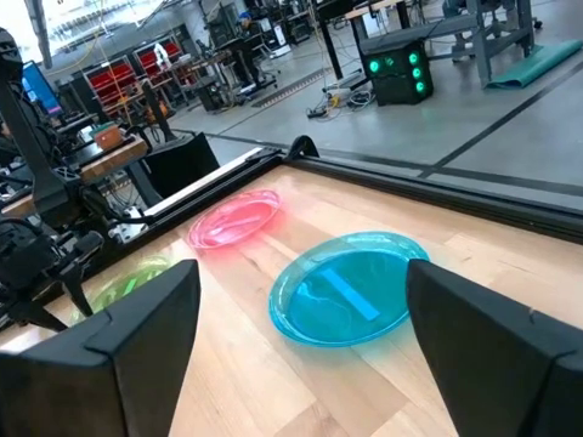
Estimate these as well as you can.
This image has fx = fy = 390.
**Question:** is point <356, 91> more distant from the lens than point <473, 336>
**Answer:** yes

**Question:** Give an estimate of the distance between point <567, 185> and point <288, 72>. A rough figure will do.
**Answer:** ~4.1 metres

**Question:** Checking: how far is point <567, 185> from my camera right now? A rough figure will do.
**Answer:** ~1.8 metres

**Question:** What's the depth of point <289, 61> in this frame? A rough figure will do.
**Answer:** ~5.4 metres

